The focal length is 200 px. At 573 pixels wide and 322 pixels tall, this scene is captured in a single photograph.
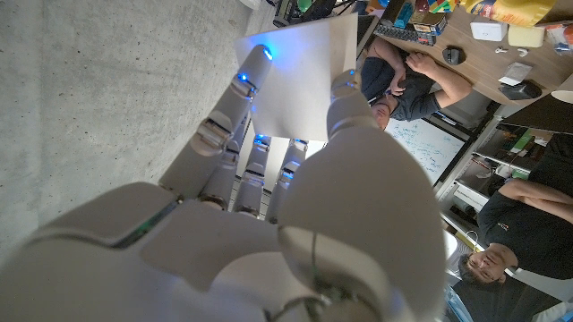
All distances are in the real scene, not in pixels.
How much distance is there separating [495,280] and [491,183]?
1.107m

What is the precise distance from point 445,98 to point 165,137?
144.7 cm

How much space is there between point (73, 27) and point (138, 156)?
1.288 feet

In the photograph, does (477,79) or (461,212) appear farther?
(461,212)

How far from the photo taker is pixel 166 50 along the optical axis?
0.588 m

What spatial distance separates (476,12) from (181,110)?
979 millimetres

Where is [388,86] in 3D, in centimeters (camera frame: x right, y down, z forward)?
(68.1, -47.5, 128.2)

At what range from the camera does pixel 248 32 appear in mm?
1151

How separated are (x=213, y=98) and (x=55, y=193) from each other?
746 mm

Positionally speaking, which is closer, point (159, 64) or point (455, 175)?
point (159, 64)

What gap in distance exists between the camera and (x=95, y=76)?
422 mm

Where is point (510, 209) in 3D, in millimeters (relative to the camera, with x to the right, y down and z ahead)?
(1446, 258, 1258)

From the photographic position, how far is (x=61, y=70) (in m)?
0.360

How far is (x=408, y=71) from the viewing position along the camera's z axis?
3.988 feet

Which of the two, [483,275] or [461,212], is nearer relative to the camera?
[483,275]

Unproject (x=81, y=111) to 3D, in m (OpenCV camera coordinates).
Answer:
(-0.430, -0.107, 0.423)

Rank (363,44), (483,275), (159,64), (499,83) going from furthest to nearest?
(483,275) > (499,83) > (363,44) > (159,64)

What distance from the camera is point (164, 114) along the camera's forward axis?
2.311 feet

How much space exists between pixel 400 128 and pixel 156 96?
1.989 m

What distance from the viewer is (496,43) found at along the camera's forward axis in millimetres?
686

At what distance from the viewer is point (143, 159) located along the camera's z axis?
27.59 inches

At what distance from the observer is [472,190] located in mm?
1894

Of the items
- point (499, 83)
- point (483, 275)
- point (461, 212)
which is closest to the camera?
point (499, 83)
